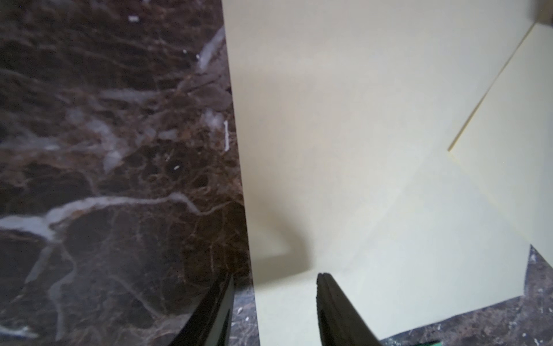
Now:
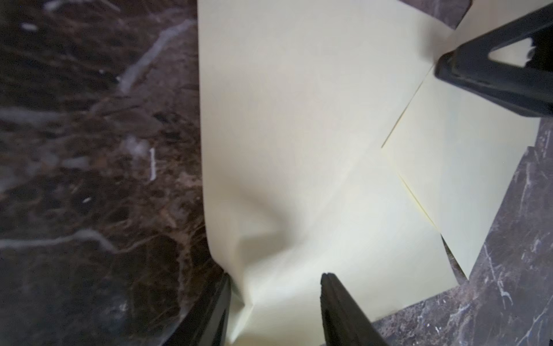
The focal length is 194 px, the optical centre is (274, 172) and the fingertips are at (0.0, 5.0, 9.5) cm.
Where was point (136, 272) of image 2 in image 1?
[214, 233]
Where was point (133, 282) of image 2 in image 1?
[212, 242]
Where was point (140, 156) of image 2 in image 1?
[217, 129]
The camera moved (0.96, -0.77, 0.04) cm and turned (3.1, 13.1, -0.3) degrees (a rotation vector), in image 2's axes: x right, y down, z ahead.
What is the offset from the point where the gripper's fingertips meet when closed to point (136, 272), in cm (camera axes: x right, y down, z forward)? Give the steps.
In image 1: (214, 233)
Lens distortion: small
With the camera's turn undone = (214, 233) rotated by (-3.1, -13.1, 0.3) degrees = (158, 252)
Parallax in x = 158 - 136 = 22 px
Pixels from centre = 158 - 274 = -116 px
Depth = (focal length * move right - pixels from centre * move ahead) / parallax = (194 * 0.96 - (-116) * 0.04) / 22 = (186.24 - (-4.64)) / 22 = 190.88 / 22 = 8.7 cm
Right of the camera ≈ -6.2 cm
Down from the camera ≈ 4.2 cm
From the fingertips = (right, down, depth) - fingertips = (-6.2, 4.2, 8.7) - (0.0, 5.0, 9.5) = (-6.2, -0.8, -0.8) cm
Is that point where the fingertips would close? no
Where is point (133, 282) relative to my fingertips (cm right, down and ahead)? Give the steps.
In image 1: (212, 242)
Lens distortion: small
With the camera's turn undone = (212, 242) rotated by (-3.1, -13.1, 0.3) degrees = (156, 262)
Parallax in x = 156 - 133 = 23 px
Pixels from centre = 156 - 274 = -118 px
Depth = (focal length * move right - pixels from centre * move ahead) / parallax = (194 * 0.96 - (-118) * 0.04) / 23 = (186.24 - (-4.72)) / 23 = 190.96 / 23 = 8.3 cm
Right of the camera ≈ -6.1 cm
Down from the camera ≈ 4.4 cm
From the fingertips = (right, down, depth) - fingertips = (-6.1, 4.4, 8.3) - (0.0, 5.0, 9.5) = (-6.1, -0.6, -1.2) cm
Is that point where the fingertips would close? no
